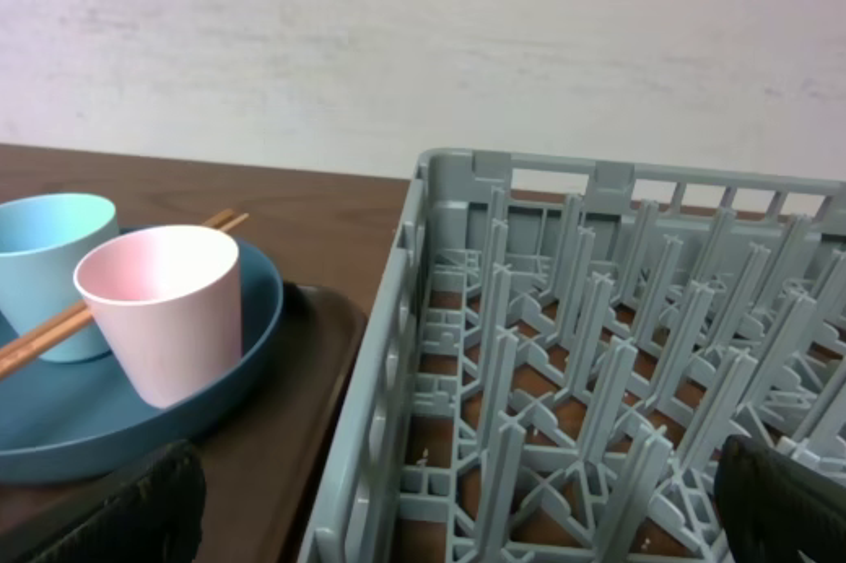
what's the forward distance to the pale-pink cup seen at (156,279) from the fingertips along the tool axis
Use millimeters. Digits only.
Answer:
202
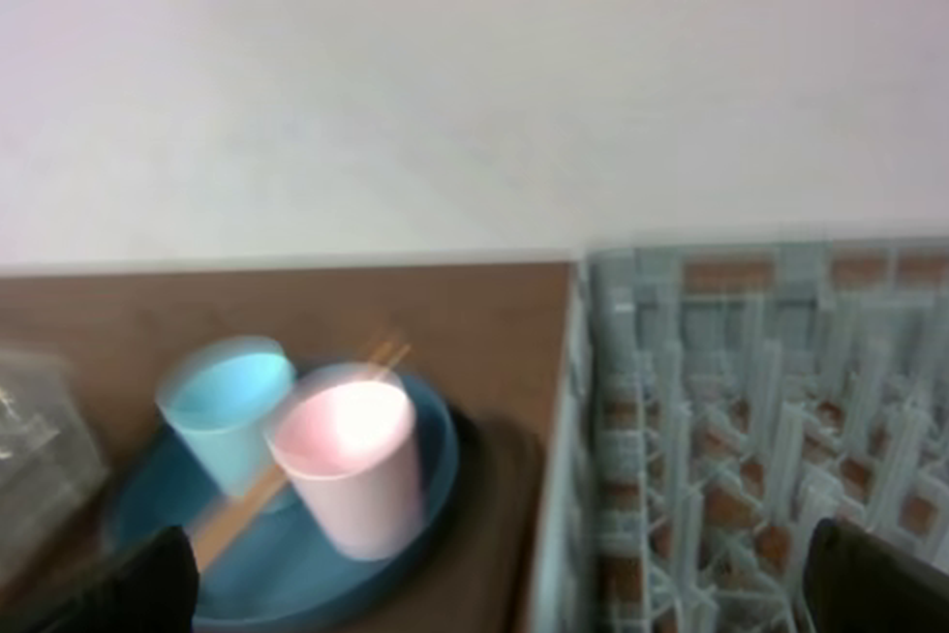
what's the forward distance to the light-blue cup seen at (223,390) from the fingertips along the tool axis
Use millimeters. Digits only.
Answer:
284
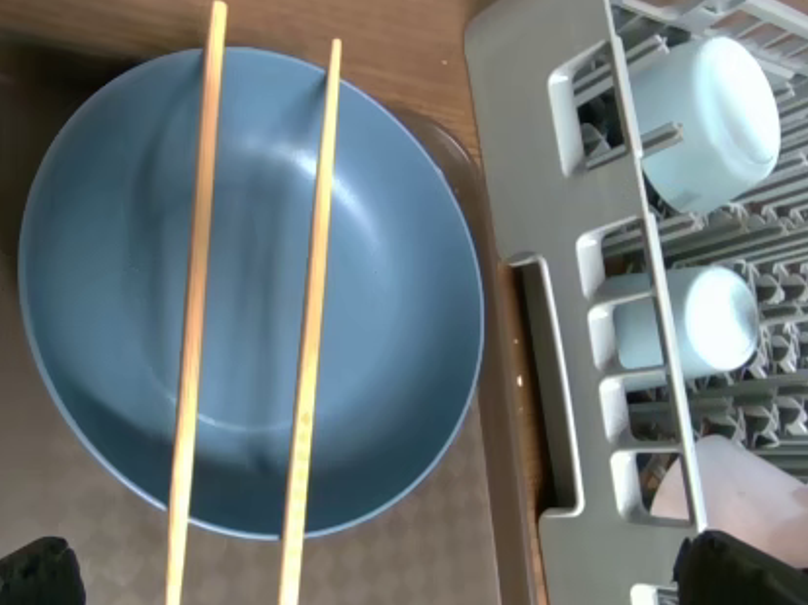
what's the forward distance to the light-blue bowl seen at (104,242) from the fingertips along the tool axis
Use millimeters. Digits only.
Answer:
179
